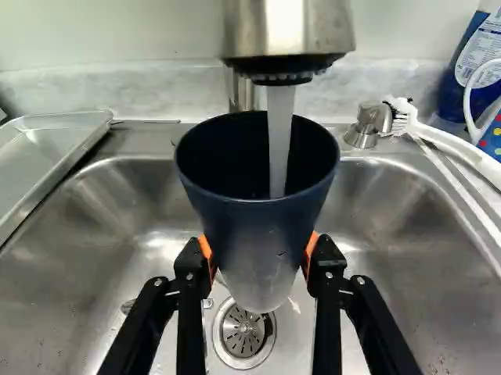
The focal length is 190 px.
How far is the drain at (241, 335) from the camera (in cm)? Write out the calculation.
Actual span ~ 11.1 cm
Edges: (212, 325), (272, 347)
Span in pixels = sqrt((272 - 212)**2 + (347 - 325)**2) = 64 px
Depth = focal length * actual span / span in pixels = 190 * 11.1 / 64 = 33.0 cm
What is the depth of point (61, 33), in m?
0.294
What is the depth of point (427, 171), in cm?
27.3
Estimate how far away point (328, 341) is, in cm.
8.6
